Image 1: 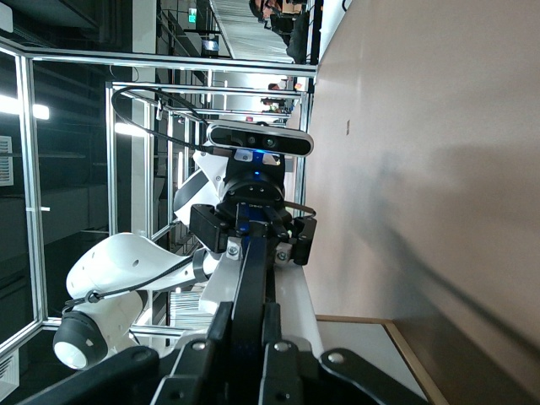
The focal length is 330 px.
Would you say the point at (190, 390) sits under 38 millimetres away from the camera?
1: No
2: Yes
1
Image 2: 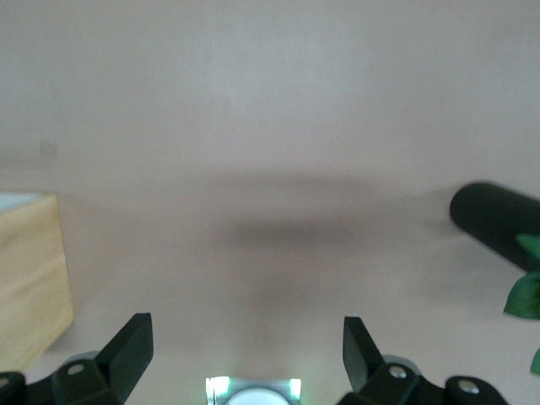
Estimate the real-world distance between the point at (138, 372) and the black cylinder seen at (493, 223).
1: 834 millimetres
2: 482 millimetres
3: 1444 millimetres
2
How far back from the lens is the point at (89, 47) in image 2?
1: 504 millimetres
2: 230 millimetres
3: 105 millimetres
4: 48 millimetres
1
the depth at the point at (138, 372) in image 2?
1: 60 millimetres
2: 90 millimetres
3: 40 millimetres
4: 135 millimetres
4
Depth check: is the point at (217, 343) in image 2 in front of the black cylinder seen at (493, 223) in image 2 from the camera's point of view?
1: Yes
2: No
2
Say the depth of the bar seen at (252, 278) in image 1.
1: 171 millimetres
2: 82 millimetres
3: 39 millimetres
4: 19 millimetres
1
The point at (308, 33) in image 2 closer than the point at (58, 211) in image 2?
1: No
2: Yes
2
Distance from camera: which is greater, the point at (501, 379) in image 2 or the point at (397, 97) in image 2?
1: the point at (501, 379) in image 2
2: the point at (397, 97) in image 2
1
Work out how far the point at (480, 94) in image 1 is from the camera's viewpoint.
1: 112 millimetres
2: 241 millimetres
2
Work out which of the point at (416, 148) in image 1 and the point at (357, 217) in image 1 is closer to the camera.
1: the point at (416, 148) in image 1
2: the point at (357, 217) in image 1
1
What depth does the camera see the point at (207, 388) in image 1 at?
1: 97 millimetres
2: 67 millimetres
1
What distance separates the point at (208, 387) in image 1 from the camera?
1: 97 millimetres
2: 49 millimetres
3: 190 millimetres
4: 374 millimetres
1
